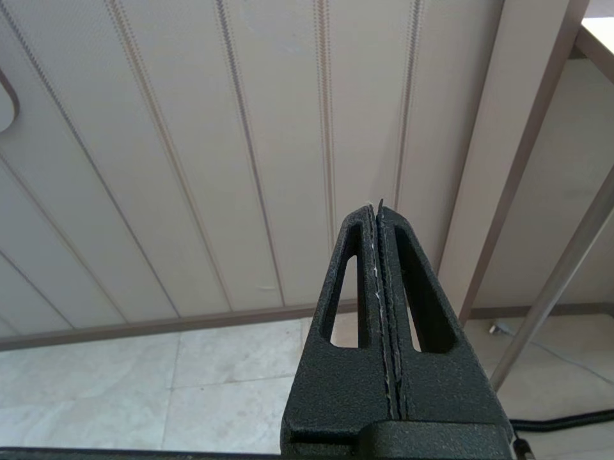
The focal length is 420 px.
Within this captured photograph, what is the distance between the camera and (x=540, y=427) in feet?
2.618

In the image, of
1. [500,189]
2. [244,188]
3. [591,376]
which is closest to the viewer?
[500,189]

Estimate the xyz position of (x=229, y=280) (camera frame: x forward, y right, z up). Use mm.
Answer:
(888, -162, -107)

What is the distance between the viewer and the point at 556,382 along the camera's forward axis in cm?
85.1

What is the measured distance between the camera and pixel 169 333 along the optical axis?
0.986m

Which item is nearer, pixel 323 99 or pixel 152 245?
pixel 323 99

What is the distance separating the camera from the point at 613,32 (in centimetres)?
33.9

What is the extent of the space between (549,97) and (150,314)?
34.22 inches

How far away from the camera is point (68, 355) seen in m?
0.986

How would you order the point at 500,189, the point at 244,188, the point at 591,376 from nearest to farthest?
1. the point at 500,189
2. the point at 244,188
3. the point at 591,376

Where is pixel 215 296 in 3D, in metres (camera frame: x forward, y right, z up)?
(0.927, -0.198, -0.146)

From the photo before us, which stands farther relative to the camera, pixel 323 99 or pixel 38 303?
pixel 38 303

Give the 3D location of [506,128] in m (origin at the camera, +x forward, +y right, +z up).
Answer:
(0.502, 0.245, 0.126)

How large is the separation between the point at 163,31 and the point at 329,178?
0.317 meters

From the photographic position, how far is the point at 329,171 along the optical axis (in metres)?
0.691

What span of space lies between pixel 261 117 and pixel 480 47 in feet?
1.042

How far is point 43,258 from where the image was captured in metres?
0.807

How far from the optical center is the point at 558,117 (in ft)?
1.911

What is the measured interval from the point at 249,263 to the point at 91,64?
437 millimetres

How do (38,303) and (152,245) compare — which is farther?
(38,303)

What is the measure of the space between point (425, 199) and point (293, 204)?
0.784ft

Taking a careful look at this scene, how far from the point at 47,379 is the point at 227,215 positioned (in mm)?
595

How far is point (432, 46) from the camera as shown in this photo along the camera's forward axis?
0.550 m
